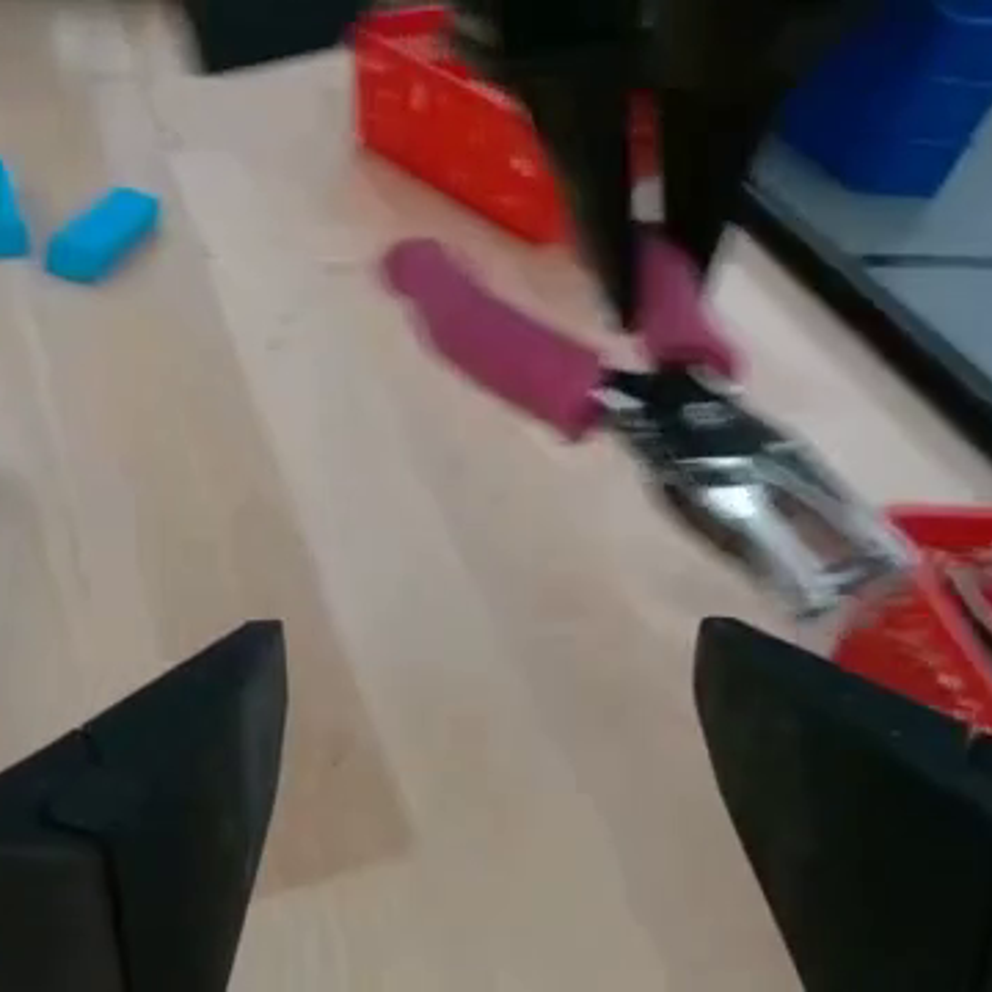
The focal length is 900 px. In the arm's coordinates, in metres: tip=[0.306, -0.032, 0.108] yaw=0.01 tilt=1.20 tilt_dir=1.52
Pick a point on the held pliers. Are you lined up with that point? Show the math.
Held pliers: at (624, 387)
Where the gripper would land if lowered straight down: below the picture
Error right in the picture ≈ 0.036 m
Error up in the picture ≈ 0.083 m
Picture right, in the arm's axes = (cos(yaw), sin(yaw)) = (cos(0.01), sin(0.01)) = (1.000, 0.010)
Picture up, in the arm's axes = (-sin(yaw), cos(yaw)) = (-0.010, 1.000)
Move = error right × picture right + error up × picture up = 0.036 × (1.000, 0.010) + 0.083 × (-0.010, 1.000) = (0.035, 0.083) m
Target = tip + move = (0.306, -0.032) + (0.035, 0.083) = (0.341, 0.051) m
Length of the move = √(0.035² + 0.083²) = 0.090 m
Lined up (within 0.02 m)? 0.090 ≥ 0.02, so no
